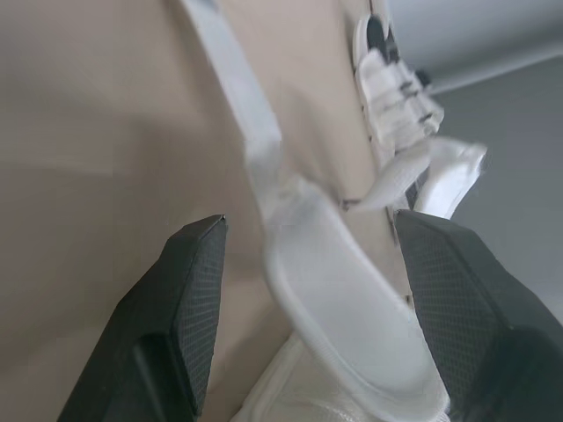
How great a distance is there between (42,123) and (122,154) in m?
0.02

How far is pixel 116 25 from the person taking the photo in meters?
0.11

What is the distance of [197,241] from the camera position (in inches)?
3.12

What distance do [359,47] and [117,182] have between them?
14.48 inches

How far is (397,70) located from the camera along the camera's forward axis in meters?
0.39

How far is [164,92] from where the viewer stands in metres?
0.12

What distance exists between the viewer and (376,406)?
101mm

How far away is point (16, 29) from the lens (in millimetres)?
82

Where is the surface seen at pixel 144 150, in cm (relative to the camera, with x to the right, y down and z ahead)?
(-4.3, -1.8, 10.6)

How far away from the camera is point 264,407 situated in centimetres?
11.5

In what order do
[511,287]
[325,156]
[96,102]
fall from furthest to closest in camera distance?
[325,156] → [96,102] → [511,287]

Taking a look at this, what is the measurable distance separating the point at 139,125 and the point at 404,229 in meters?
0.09

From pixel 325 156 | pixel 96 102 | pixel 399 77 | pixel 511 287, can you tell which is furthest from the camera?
pixel 399 77

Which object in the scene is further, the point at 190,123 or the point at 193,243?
the point at 190,123

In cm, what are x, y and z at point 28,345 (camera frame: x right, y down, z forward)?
(-5.2, 2.8, 7.0)

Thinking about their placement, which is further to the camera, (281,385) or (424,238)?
(281,385)

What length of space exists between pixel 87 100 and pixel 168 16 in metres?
0.06

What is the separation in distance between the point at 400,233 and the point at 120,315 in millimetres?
77

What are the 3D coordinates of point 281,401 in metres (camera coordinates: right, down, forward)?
(-0.001, 0.068, 0.121)

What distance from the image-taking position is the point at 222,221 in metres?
0.10

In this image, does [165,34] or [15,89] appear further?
[165,34]

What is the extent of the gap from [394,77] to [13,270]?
1.311 ft

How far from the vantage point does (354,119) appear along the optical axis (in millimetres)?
380
